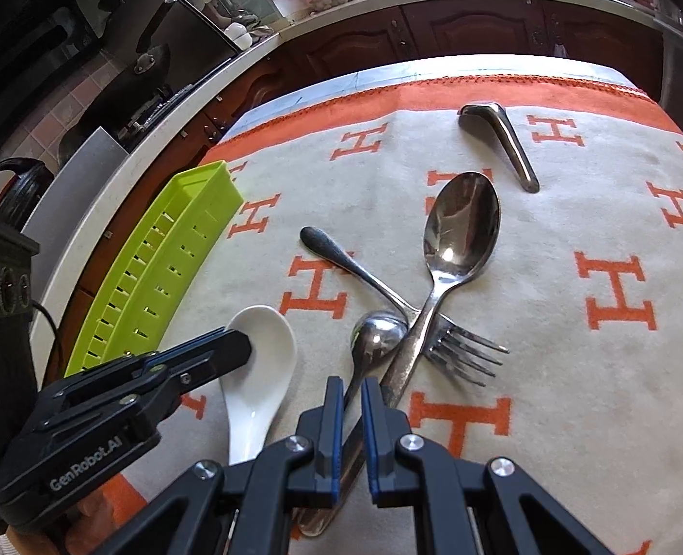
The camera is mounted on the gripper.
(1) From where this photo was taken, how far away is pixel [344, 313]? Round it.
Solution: Depth: 16 cm.
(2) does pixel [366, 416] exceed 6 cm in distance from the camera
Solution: Yes.
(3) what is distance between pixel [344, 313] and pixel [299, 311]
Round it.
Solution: Looks like 3 cm.
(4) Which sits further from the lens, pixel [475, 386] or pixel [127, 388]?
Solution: Pixel [475, 386] is the more distant one.
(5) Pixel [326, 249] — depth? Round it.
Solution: Maybe 19 cm.
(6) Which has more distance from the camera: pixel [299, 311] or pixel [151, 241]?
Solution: I think pixel [151, 241].
